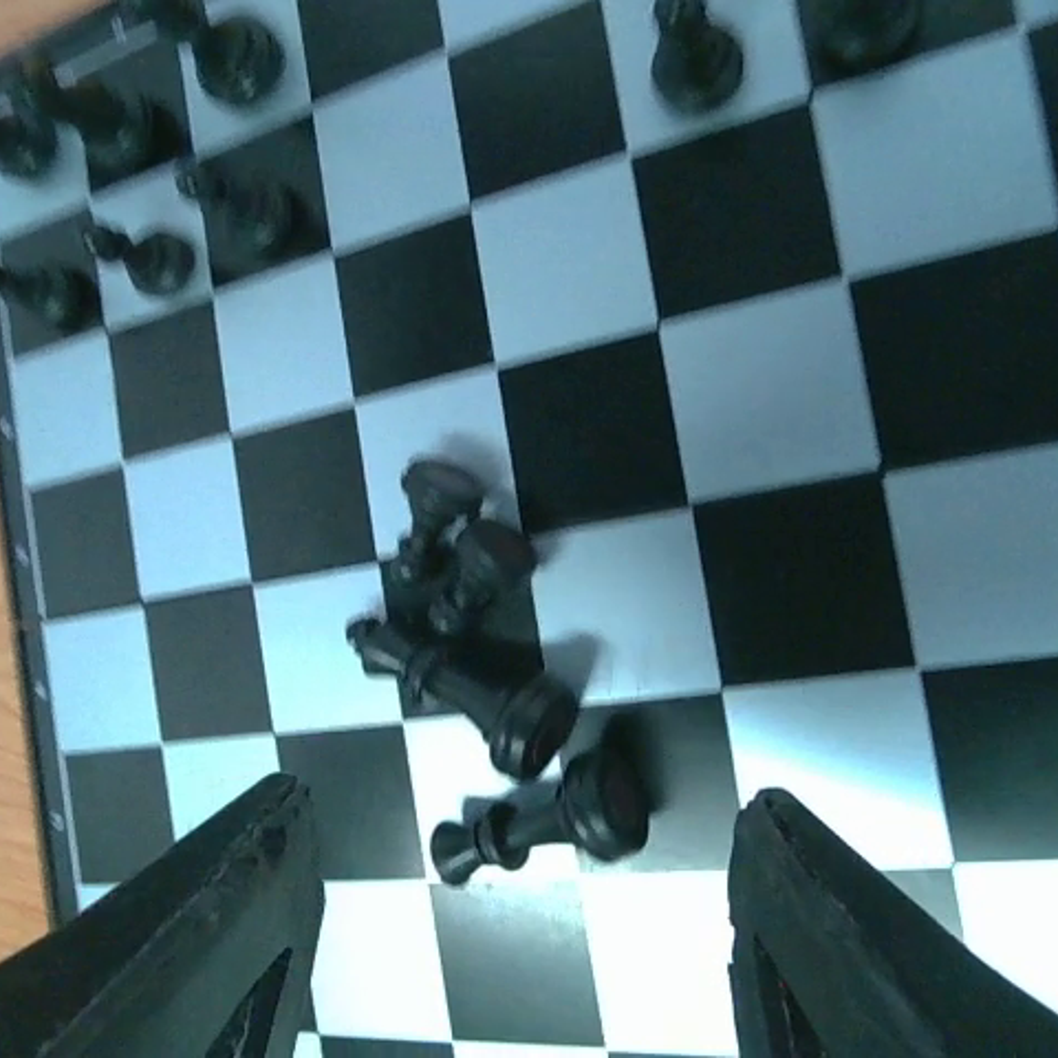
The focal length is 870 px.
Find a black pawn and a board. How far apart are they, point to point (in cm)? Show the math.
Black pawn: at (695, 71), depth ≈ 14.4 cm
Board: at (834, 373), depth ≈ 14.2 cm
Offset across the image ≈ 5.6 cm
Depth offset = 14.4 - 14.2 = 0.2 cm
Distance = √(offset across the image² + depth offset²) = √(5.6² + 0.2²) = 5.6 cm
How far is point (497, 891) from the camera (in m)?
0.164
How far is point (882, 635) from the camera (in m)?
0.139
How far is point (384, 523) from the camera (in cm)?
17.2
